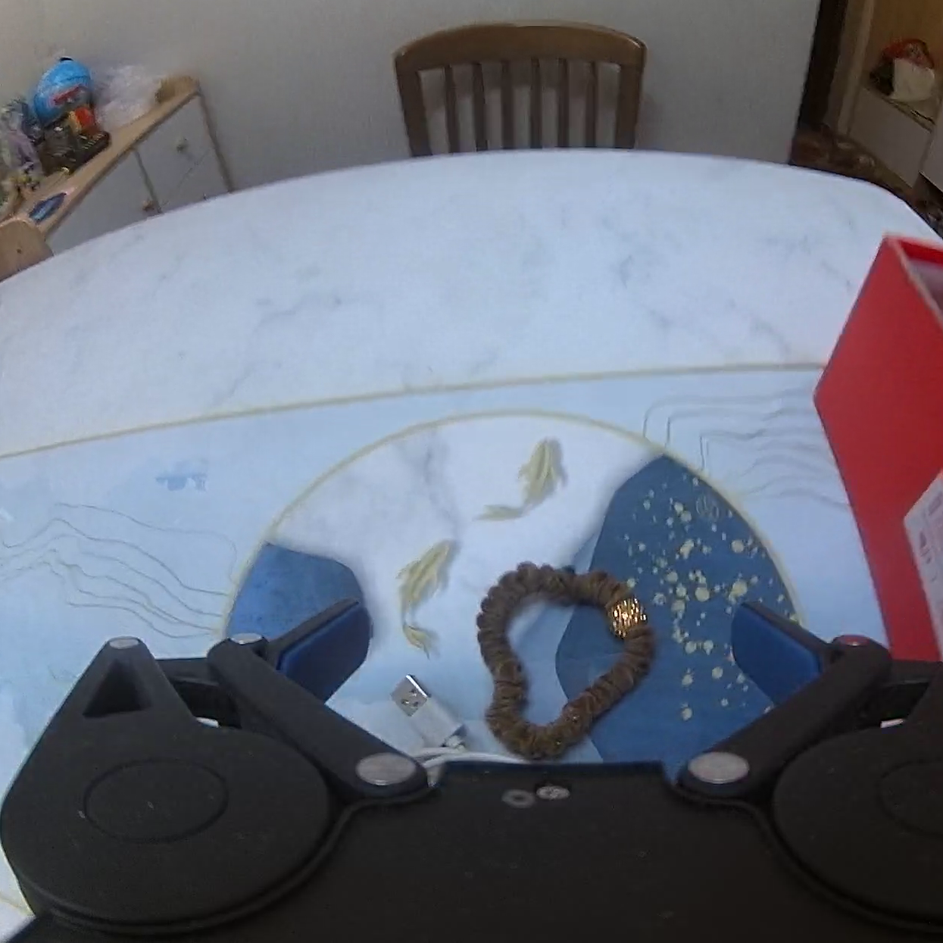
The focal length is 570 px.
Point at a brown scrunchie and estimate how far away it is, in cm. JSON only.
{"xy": [530, 582], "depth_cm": 20.6}
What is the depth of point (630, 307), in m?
0.323
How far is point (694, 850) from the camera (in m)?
0.047
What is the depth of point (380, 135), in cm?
96.3
